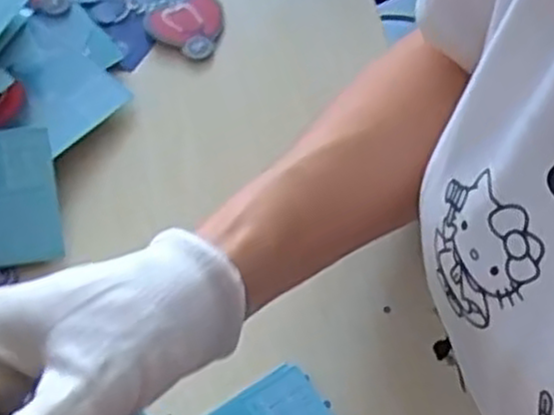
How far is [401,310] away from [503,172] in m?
0.159

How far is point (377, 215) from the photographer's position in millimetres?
345

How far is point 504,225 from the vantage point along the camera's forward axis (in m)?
0.266

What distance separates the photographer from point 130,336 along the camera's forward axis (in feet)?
0.784

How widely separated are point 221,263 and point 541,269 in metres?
0.107

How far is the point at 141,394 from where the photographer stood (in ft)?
0.777

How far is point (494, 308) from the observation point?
27.8cm

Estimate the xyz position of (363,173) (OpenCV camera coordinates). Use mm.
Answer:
(37, -13, 336)

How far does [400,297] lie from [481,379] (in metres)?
0.120

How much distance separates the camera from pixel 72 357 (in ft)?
0.756

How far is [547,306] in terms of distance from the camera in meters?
0.258

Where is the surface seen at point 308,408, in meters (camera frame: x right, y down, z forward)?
(0.016, 0.102, 0.376)

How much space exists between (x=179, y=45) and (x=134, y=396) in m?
0.329

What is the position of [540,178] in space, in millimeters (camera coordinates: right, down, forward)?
(83, -8, 252)

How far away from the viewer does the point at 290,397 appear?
0.378 meters

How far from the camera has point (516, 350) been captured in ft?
0.893

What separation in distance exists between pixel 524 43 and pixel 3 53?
0.324 metres
